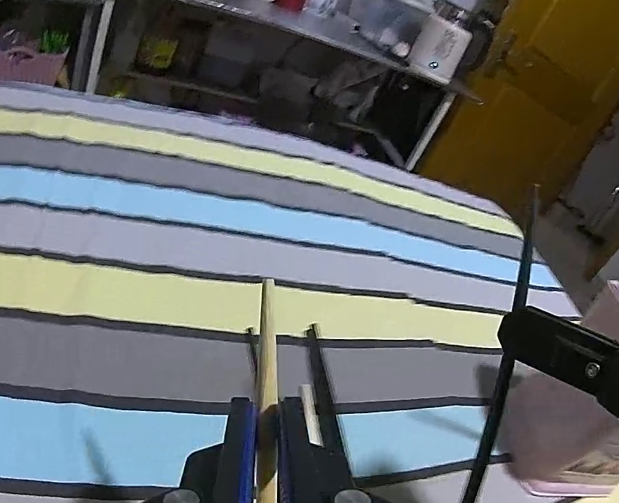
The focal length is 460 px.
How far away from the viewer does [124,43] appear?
1205 mm

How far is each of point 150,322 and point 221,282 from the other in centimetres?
6.6

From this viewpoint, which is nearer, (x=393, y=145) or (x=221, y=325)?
(x=221, y=325)

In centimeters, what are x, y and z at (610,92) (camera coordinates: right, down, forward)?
(131.6, -71.4, 160.8)

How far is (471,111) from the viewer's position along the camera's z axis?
1.50 metres

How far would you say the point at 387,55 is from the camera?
1.24m

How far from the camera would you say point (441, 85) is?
4.139 feet

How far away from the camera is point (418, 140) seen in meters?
1.43

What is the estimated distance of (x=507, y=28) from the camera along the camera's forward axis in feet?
4.25

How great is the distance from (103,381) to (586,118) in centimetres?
207.4

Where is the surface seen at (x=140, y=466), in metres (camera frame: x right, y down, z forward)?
(-0.082, 0.105, 0.198)

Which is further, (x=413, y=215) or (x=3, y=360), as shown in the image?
(x=413, y=215)

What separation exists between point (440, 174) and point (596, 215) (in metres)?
2.70

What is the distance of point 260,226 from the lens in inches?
15.21

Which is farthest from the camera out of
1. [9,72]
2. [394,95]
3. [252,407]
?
[394,95]

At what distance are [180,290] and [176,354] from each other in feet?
0.17

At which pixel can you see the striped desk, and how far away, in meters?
(50, 292), 0.248 meters

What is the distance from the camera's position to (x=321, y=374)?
293 mm

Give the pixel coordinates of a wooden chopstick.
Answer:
(266, 366)
